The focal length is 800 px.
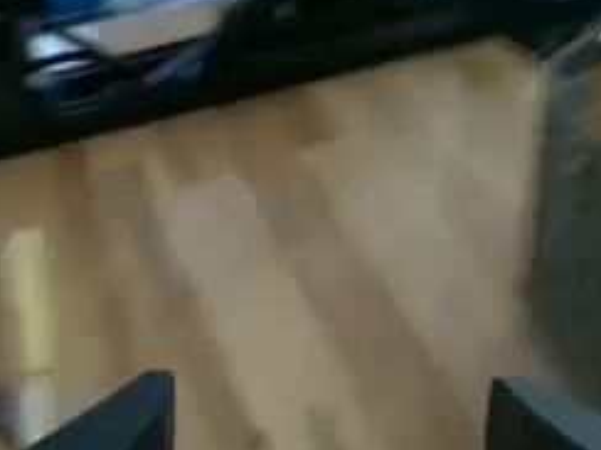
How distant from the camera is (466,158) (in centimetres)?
52.6

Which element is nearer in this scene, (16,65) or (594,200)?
(594,200)

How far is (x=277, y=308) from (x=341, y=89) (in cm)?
23.7

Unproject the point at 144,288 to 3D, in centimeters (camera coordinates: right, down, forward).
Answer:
(-8.9, 3.6, 44.6)

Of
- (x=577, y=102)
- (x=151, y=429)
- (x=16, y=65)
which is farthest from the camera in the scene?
(x=16, y=65)

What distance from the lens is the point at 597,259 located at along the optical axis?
1.013 feet

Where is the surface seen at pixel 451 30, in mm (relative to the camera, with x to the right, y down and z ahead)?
(116, -149, 631)

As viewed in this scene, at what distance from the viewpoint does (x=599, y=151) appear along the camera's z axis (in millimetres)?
283

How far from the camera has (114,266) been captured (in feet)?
1.520

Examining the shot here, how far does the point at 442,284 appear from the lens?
43.4 centimetres

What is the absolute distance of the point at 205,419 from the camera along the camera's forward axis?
37.0 cm

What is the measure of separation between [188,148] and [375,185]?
5.43 inches

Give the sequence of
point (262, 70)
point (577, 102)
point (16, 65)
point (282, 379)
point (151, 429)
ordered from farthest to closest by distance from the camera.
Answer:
point (262, 70), point (16, 65), point (282, 379), point (577, 102), point (151, 429)

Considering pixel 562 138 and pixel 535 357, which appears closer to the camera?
pixel 562 138

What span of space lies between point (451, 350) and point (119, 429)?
1.080ft

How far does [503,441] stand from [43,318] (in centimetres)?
36.7

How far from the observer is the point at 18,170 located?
0.550 metres

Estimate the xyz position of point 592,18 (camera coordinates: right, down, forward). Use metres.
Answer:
(0.233, -0.165, 0.660)

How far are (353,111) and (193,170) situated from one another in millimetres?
127

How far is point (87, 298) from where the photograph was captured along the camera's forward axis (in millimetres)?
443

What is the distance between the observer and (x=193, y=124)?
58.4 centimetres

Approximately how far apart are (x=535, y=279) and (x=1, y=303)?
288 mm

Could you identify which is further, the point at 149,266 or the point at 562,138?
the point at 149,266
